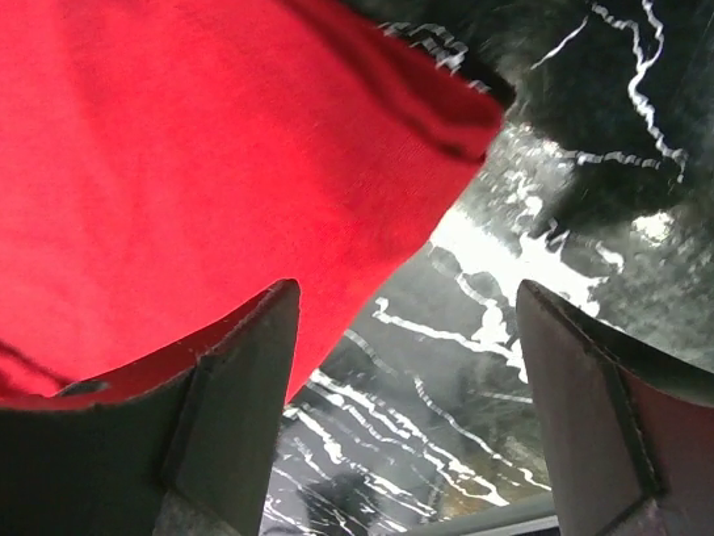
Operator: Would the hand remain short of the red cloth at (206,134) following a 30mm forward move along its axis?
Robot: yep
Operator: Is the closest approach of the TCP's axis to the red cloth within 50mm?
Robot: nope
